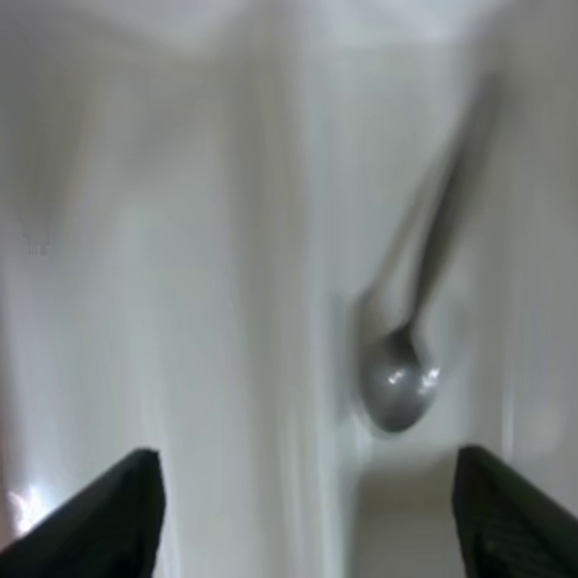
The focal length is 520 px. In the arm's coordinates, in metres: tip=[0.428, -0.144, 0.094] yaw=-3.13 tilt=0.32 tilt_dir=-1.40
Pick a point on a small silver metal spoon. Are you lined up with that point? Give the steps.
Small silver metal spoon: at (400, 362)
Where the gripper would land: (324, 344)
Gap right in the picture ≈ 0.028 m
Gap up in the picture ≈ -0.006 m
Picture right, in the arm's axes = (cos(yaw), sin(yaw)) = (cos(-3.13), sin(-3.13)) = (-1.000, -0.012)
Picture up, in the arm's axes = (-sin(yaw), cos(yaw)) = (0.012, -1.000)
Move = gap right × picture right + gap up × picture up = 0.028 × (-1.000, -0.012) + (-0.006) × (0.012, -1.000) = (-0.028, 0.006) m
Goal = tip + move = (0.428, -0.144) + (-0.028, 0.006) = (0.400, -0.138) m
Distance to move = √((-0.028)² + 0.006²) = 0.029 m
Lined up (within 0.02 m)? 0.029 ≥ 0.02, so no
